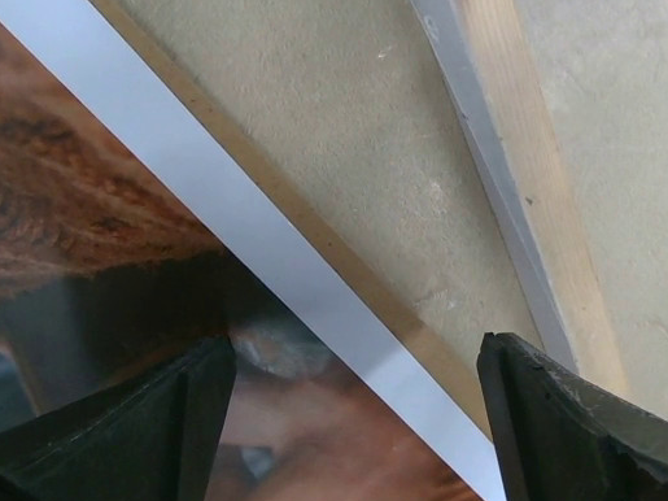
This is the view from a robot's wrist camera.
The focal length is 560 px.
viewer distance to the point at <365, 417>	17.3cm
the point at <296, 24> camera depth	13.6cm
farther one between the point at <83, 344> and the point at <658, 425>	the point at <83, 344>
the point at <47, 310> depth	14.2cm
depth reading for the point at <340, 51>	14.0cm
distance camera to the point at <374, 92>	14.5cm
